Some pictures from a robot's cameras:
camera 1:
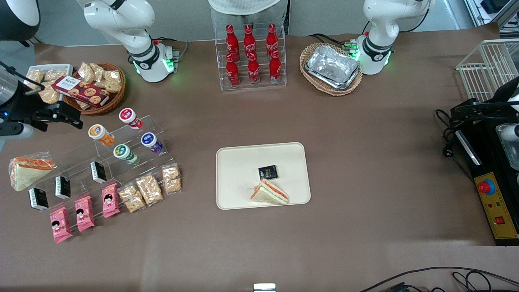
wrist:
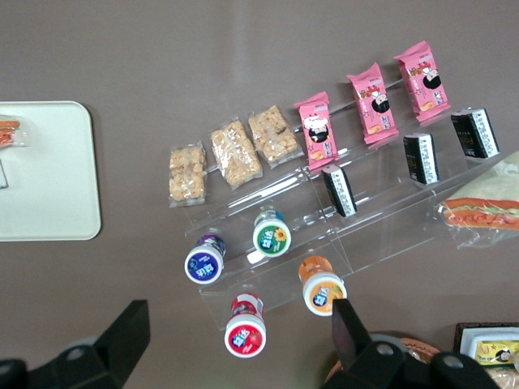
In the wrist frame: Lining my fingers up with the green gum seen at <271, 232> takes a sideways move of 2.0 centimeters right.
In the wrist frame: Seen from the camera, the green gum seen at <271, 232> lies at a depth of 45.0 centimeters.
